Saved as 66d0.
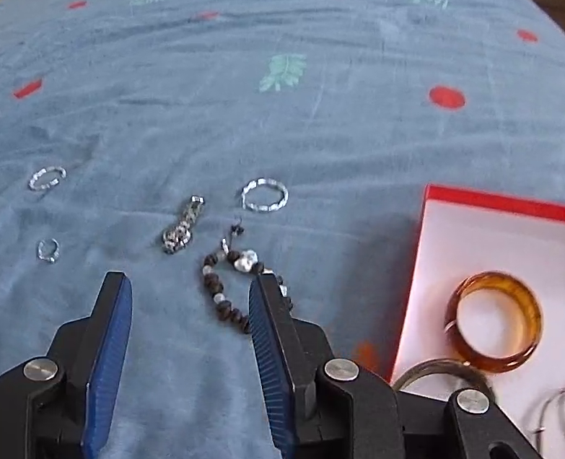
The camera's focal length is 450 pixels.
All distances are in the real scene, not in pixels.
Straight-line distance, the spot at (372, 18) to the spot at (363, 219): 42.8 cm.
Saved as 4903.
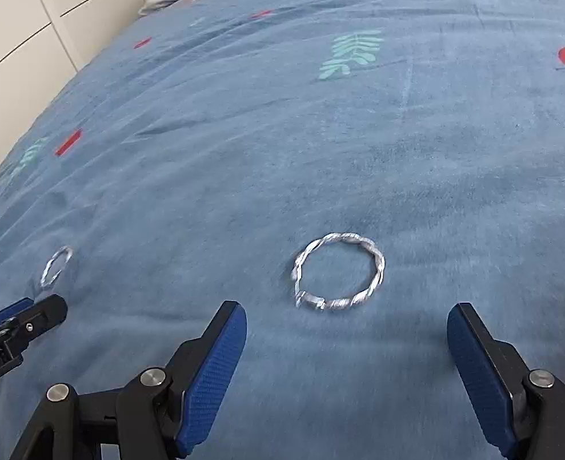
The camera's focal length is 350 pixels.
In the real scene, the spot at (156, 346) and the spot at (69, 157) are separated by 29.2 cm, point to point.
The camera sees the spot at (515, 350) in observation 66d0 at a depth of 27.0 cm.
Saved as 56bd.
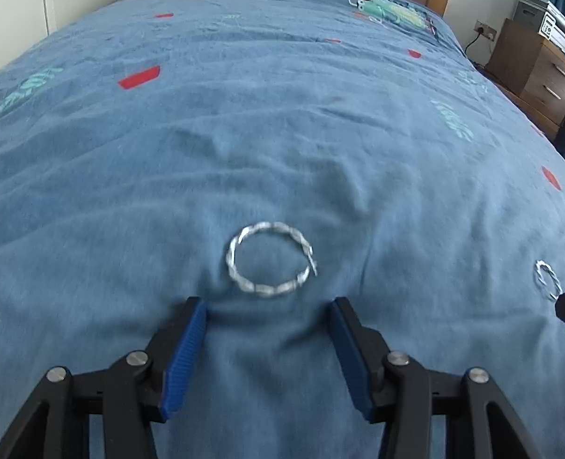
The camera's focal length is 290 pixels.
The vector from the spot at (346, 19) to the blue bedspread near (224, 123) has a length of 67.0 cm.
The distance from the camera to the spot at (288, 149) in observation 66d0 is 41.4 cm.
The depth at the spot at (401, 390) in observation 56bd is 6.3 cm.
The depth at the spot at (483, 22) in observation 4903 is 25.6 cm.
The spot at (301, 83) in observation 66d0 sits 50.2 cm from the camera.
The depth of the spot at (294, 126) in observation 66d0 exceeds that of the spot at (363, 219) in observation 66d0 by 8.6 cm.
